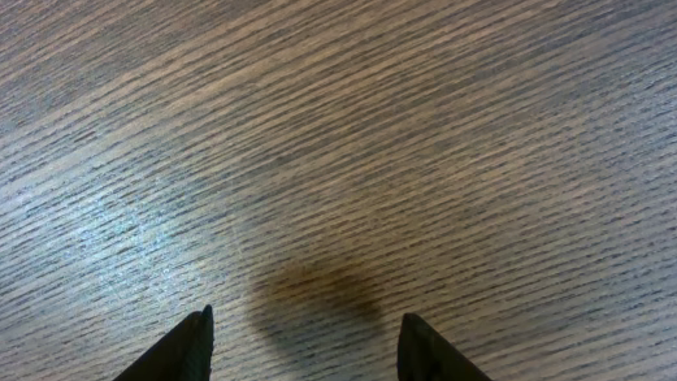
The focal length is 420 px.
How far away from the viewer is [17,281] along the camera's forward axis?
0.377 ft

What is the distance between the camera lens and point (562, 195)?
102mm

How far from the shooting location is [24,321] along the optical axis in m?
0.116

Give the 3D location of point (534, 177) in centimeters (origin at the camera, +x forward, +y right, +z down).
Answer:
(10.2, 4.6, -0.3)

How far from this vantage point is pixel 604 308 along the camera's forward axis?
0.103m

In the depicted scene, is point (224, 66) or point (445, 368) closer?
point (445, 368)

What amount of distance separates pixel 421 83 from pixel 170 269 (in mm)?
81

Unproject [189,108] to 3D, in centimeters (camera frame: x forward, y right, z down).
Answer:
(10.7, -3.9, -2.1)

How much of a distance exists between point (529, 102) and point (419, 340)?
6.0cm

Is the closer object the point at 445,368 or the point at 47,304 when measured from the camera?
the point at 445,368

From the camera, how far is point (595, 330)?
10.4 centimetres

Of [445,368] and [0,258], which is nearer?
[445,368]

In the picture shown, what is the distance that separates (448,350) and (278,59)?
7.5 centimetres

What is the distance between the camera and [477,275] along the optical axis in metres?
0.105

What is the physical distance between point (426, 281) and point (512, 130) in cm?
4.1

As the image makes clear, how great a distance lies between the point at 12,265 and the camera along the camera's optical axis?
115 millimetres

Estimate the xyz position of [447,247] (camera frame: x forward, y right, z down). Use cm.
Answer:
(10.5, 2.6, 1.4)

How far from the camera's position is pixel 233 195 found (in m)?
0.108

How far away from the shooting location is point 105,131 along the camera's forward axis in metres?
0.109

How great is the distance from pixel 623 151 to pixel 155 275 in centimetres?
11.9

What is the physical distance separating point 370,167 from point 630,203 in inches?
2.34
